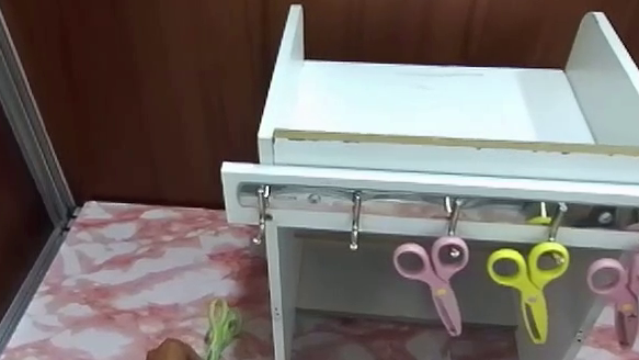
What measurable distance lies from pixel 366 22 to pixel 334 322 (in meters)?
0.403

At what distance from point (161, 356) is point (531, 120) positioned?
474 millimetres

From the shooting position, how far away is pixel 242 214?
1.619ft

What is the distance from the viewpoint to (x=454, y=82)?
663 millimetres

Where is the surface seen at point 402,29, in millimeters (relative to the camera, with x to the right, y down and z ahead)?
(102, -187, 746)

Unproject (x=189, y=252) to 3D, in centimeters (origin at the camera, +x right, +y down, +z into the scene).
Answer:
(-20.7, 11.4, 89.8)

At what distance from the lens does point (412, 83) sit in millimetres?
659

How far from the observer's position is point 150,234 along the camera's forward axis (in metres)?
0.924

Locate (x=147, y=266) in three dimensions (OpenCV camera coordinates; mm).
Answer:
(-268, 133, 871)

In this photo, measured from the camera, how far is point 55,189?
957 mm

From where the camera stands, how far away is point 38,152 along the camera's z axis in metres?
0.905

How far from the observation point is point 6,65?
0.801 metres

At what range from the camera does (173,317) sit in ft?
2.619

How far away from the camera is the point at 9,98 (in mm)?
827
